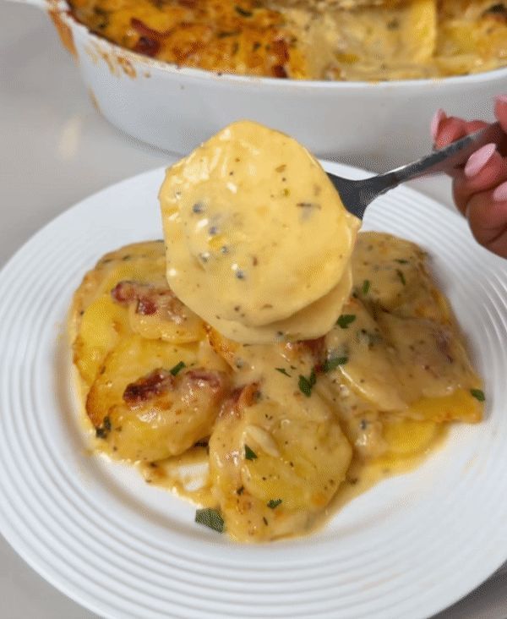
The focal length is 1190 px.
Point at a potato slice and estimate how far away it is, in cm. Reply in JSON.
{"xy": [275, 462], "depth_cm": 50.4}
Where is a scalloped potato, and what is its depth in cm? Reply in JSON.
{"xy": [272, 391], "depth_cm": 52.0}
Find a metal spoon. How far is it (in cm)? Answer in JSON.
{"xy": [414, 170], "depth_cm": 50.7}
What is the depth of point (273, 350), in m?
0.532
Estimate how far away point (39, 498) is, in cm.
50.2
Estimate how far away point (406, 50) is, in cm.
73.3
